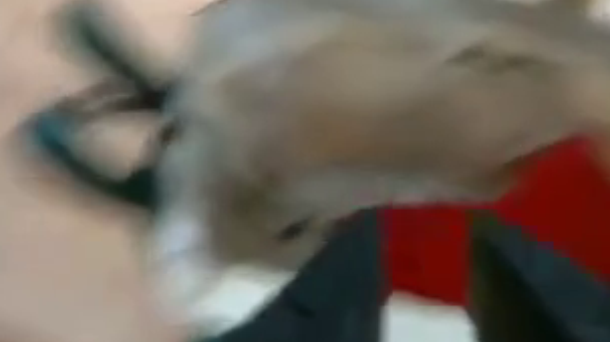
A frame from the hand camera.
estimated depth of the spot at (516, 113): 23.2 cm.
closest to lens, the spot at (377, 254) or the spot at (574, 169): The spot at (377, 254).
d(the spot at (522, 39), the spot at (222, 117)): 10.3 cm.
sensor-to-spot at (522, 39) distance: 20.0 cm.
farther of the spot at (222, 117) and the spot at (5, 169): The spot at (5, 169).
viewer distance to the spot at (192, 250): 19.9 cm.
